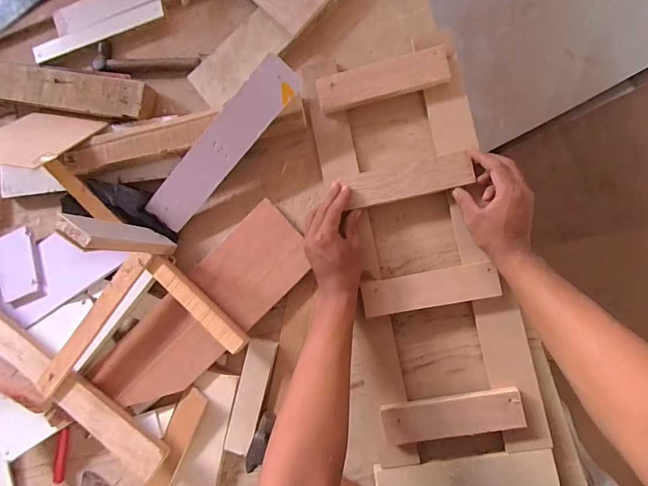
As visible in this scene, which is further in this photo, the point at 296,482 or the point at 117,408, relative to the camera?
the point at 117,408

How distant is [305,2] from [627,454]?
67.4cm

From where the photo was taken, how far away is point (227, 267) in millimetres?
620

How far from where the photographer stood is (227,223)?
0.644 meters

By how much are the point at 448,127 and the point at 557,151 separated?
24.47 inches

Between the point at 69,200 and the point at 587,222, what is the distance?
3.817 feet

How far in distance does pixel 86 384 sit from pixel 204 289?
232mm

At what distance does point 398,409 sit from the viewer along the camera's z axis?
21.63 inches

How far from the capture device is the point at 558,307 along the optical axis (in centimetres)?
42.1

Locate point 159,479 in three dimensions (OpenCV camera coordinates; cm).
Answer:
(-25.4, 36.7, 62.2)

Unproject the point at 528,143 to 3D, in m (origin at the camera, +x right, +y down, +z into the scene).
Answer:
(0.565, -0.273, 1.063)

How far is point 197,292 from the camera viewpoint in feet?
1.919

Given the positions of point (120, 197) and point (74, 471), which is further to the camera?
point (74, 471)

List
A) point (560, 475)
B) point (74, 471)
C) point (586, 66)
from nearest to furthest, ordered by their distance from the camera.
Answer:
point (560, 475) < point (74, 471) < point (586, 66)

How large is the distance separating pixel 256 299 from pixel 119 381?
26.0 centimetres

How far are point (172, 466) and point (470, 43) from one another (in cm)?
130.6

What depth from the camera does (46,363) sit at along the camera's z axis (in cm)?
61.0

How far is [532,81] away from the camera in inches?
41.64

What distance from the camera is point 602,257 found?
1.005 meters

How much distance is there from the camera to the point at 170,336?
2.057 feet

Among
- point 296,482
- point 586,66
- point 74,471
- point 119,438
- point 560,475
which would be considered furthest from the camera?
point 586,66

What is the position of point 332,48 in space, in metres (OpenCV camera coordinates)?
(0.015, -0.301, 0.607)

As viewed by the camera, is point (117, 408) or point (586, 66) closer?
point (117, 408)
